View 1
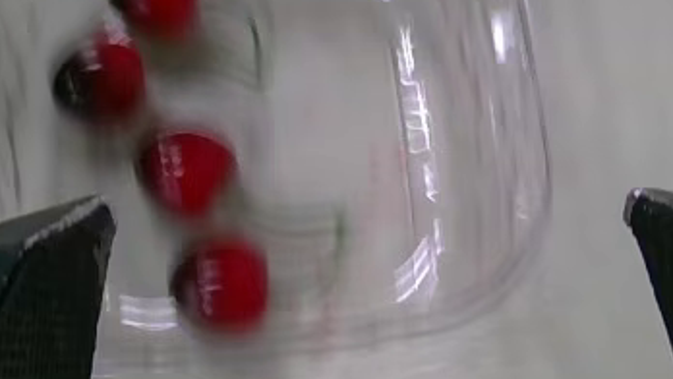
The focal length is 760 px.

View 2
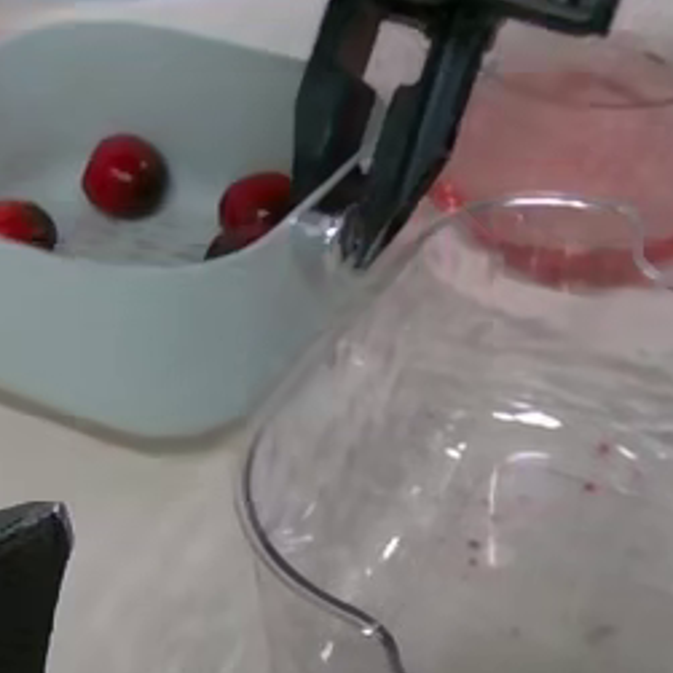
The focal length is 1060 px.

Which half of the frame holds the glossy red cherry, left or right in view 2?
left
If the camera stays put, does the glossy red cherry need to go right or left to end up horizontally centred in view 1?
right
